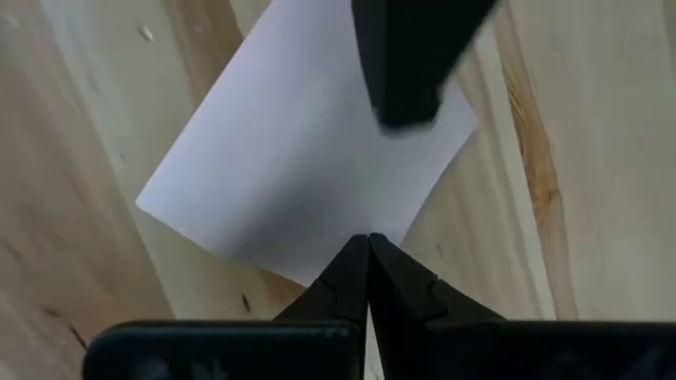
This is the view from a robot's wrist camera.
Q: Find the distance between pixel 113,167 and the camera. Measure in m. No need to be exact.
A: 0.08 meters
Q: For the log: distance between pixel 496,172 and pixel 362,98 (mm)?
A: 54 millimeters
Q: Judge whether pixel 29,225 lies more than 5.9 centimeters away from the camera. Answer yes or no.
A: yes
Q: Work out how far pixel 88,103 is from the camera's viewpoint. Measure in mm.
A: 80 millimeters
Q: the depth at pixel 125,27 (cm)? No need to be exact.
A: 8 centimeters
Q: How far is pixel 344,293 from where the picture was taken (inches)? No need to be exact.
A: 3 inches
